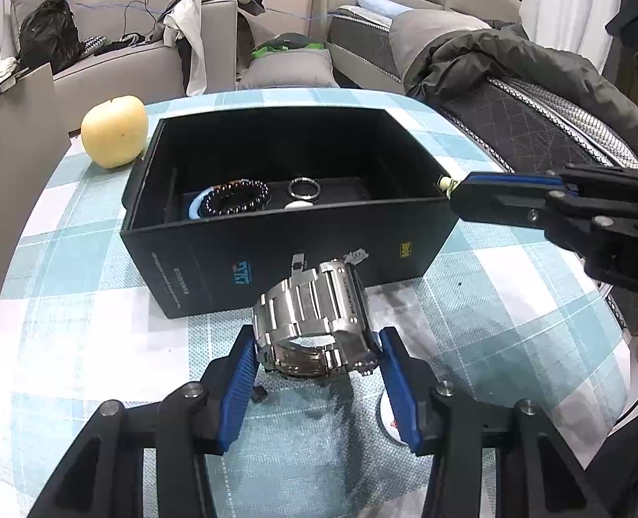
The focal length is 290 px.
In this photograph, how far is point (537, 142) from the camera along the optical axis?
47.1cm

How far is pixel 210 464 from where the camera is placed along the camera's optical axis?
0.346 feet

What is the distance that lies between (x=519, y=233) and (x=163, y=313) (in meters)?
0.322

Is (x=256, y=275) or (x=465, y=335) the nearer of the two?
(x=256, y=275)

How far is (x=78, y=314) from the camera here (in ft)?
0.458

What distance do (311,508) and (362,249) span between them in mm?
134

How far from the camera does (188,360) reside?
0.138 metres

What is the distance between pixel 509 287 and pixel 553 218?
14.8 cm

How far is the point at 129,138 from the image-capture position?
21.4 cm

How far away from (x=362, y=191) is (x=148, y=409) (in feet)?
0.736

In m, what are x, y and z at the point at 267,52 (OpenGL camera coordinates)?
(-0.269, 1.100, -1.238)

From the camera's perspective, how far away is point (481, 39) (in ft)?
1.523

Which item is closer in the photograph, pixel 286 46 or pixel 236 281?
pixel 236 281

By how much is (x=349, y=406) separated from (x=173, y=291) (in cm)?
10.7

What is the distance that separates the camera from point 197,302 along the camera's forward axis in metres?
0.146

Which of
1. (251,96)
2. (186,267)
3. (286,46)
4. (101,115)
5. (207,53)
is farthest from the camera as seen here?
(286,46)

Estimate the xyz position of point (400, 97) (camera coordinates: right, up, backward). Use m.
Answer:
(0.148, 0.292, -0.453)

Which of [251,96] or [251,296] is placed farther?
[251,96]

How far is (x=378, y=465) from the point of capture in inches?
4.54

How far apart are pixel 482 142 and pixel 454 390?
2.505 feet

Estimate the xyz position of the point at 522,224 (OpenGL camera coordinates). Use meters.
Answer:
(0.079, 0.014, -0.092)

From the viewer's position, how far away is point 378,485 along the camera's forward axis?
10.8cm

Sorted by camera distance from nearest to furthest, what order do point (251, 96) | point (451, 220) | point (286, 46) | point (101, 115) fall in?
point (451, 220) < point (101, 115) < point (251, 96) < point (286, 46)
